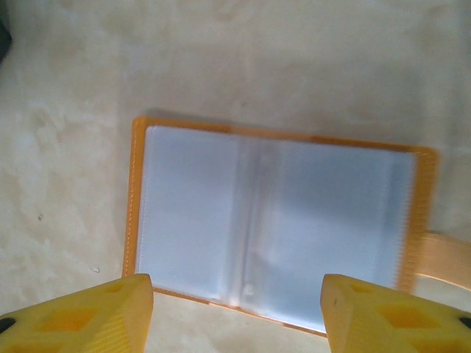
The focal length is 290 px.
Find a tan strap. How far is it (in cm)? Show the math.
Pixel: (445, 261)
Endpoints: (443, 281), (455, 239)
Size in pixels = sqrt((455 - 443)^2 + (281 - 239)^2) = 44 px
Physical size: about 2.1 cm
Distance from the camera = focal length * physical size / size in pixels = 290 * 2.1 / 44 = 13.8 cm
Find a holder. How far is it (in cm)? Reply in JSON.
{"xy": [272, 228], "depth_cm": 15.2}
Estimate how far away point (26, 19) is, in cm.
19.6
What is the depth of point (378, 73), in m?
0.140
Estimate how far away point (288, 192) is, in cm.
14.8
